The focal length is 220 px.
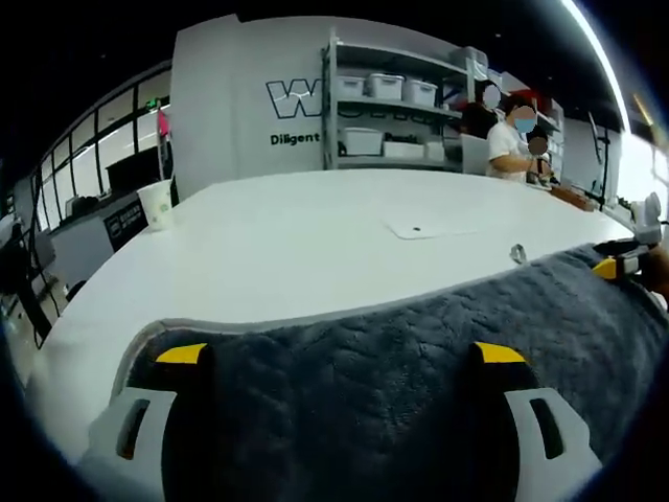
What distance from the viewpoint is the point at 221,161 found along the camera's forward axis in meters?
1.932

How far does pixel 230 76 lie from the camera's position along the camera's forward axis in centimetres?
155.6

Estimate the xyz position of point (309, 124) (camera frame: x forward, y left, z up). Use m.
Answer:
(2.133, 0.318, 1.375)

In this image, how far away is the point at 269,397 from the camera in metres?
0.074

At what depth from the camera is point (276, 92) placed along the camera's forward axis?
1.876 metres

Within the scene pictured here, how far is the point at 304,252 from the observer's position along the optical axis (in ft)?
0.738

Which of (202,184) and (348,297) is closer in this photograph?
(348,297)

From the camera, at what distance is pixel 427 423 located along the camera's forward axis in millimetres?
62

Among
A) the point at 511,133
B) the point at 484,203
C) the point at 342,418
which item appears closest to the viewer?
the point at 342,418

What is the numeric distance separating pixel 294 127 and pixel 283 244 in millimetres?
2334

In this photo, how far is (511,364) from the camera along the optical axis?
0.206 feet

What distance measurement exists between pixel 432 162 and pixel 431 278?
236.6cm

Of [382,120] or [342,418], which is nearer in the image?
[342,418]

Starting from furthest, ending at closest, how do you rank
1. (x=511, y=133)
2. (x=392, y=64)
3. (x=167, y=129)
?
(x=392, y=64) > (x=167, y=129) > (x=511, y=133)

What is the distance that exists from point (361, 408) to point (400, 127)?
2846mm

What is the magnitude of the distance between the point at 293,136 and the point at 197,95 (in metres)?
1.222

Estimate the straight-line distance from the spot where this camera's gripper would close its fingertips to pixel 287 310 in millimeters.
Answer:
42

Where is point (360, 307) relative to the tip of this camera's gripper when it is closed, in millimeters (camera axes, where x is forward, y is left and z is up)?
(26, -17, 11)

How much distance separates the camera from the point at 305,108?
6.688 feet

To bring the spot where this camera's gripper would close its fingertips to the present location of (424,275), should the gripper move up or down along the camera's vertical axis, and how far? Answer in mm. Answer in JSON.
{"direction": "up", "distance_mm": 29}

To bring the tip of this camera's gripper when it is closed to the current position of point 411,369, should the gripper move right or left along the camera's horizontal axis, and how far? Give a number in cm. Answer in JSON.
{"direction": "right", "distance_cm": 3.5}

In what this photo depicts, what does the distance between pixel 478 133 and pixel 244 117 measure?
90.62 inches

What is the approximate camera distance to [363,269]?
7.68 inches

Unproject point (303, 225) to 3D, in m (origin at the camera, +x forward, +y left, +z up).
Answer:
(0.293, 0.047, 0.034)

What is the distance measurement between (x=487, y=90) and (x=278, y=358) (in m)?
2.396

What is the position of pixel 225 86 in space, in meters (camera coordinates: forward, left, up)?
(1.586, 1.172, 1.695)

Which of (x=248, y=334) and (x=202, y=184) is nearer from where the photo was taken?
(x=248, y=334)
